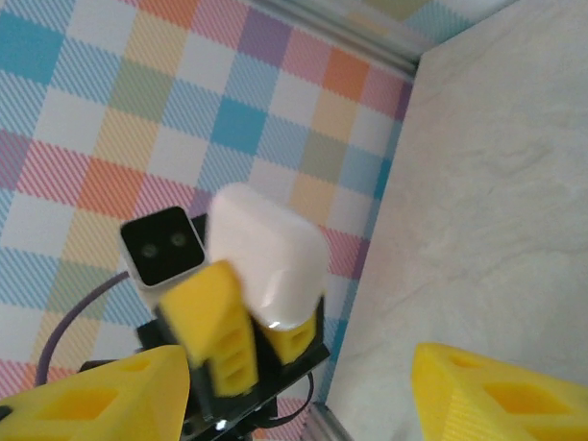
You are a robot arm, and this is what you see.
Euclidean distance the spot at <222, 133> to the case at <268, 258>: 592 millimeters
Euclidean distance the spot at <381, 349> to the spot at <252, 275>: 525 millimeters
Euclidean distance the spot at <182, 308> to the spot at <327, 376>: 688 millimeters
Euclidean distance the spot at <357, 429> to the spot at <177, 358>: 611 millimeters
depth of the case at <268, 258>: 128 millimeters
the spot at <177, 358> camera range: 86 millimeters
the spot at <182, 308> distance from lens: 148 millimeters
